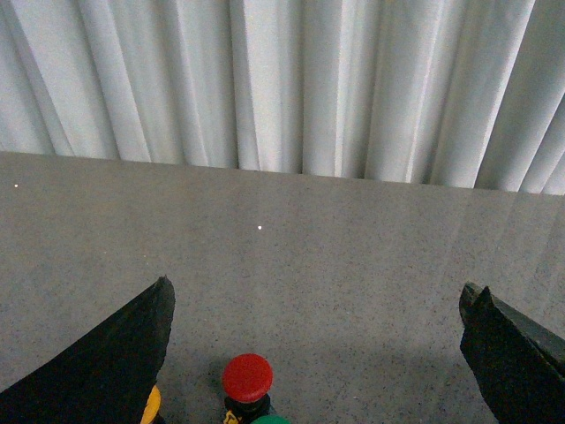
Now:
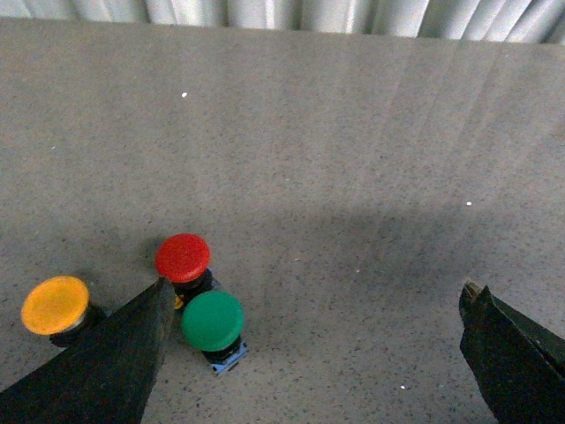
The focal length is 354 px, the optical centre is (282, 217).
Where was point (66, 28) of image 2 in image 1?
[174, 170]
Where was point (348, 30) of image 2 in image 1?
[407, 179]
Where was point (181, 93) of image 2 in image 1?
[257, 225]
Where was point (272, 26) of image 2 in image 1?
[339, 174]
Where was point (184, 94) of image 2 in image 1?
[259, 227]
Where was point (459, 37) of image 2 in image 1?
[517, 189]
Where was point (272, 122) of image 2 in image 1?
[336, 257]
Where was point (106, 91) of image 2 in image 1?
[196, 220]
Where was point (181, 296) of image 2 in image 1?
[239, 418]
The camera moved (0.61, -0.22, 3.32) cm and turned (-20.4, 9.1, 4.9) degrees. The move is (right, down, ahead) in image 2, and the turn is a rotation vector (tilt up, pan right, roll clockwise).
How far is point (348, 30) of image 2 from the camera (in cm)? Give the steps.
In image 1: (407, 179)
Lens distortion: small
Without the rotation = (407, 179) rotated by (20.4, -9.1, -4.9) degrees = (347, 36)
Shift in y = 36 - 30 = 6 px, too small to triangulate
Estimated depth ≈ 61.9 cm
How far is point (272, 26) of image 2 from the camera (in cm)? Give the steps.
In image 1: (339, 174)
Lens distortion: small
Without the rotation = (339, 174) rotated by (20.4, -9.1, -4.9) degrees = (275, 33)
Shift in y = 33 - 26 = 7 px, too small to triangulate
Estimated depth ≈ 61.5 cm
